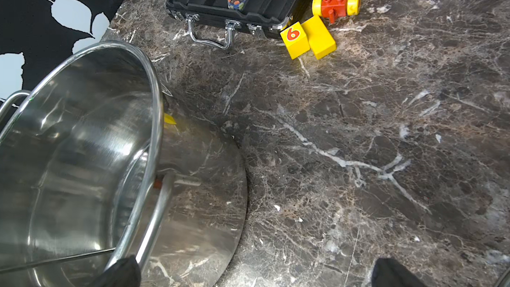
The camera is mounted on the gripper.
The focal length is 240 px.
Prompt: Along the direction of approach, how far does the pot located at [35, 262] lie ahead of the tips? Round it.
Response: 12 cm.

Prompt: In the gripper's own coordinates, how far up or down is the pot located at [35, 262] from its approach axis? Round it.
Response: Move 16 cm down.

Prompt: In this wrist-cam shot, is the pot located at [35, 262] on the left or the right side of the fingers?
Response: Looks like left.

